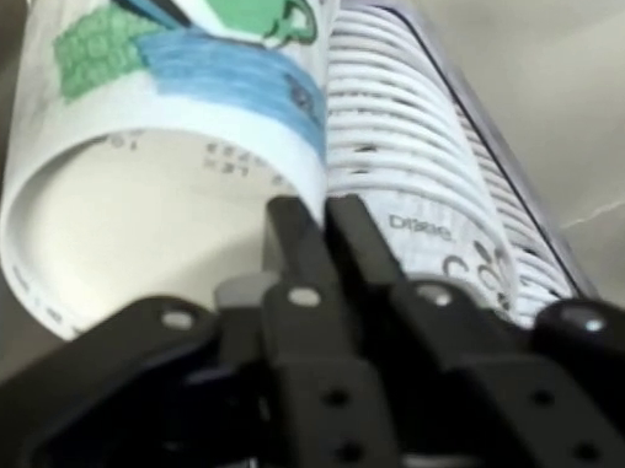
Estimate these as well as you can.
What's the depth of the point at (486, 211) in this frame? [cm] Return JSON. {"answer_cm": 25.2}
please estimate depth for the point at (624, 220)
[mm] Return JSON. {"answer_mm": 483}
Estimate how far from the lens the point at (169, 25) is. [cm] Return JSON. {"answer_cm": 17.0}
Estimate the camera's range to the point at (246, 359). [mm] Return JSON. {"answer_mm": 124}
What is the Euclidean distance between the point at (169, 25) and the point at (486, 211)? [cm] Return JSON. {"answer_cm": 11.4}
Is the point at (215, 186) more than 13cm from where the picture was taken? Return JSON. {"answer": true}
